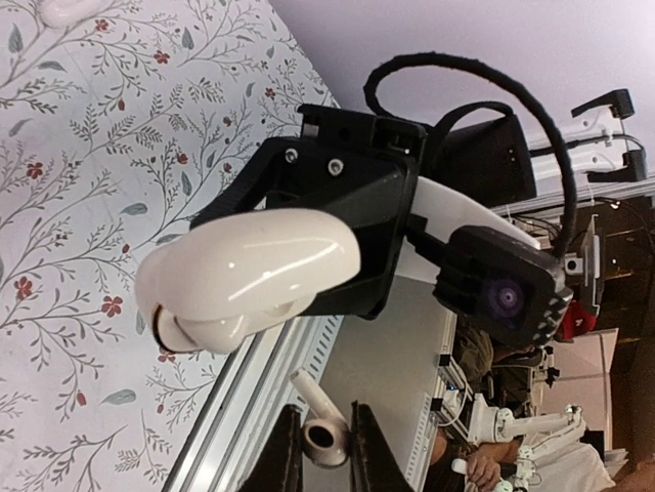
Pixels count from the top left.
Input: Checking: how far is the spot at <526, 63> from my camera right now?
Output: 45.7 centimetres.
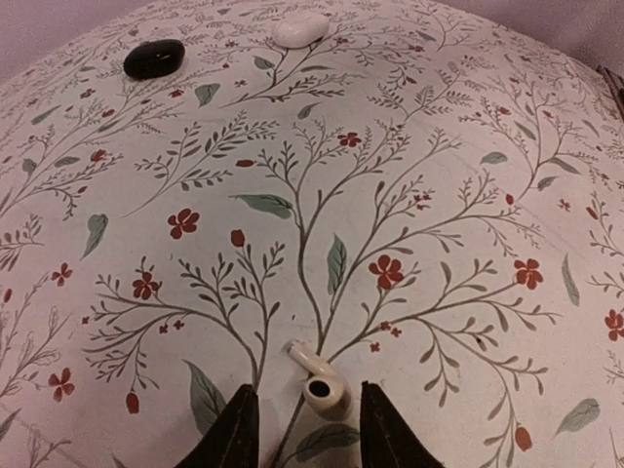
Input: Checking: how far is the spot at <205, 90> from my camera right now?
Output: 22.5 centimetres.
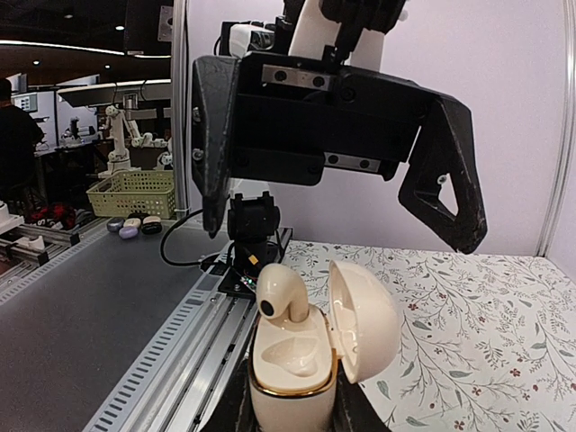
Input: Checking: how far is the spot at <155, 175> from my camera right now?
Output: 96.9 centimetres.
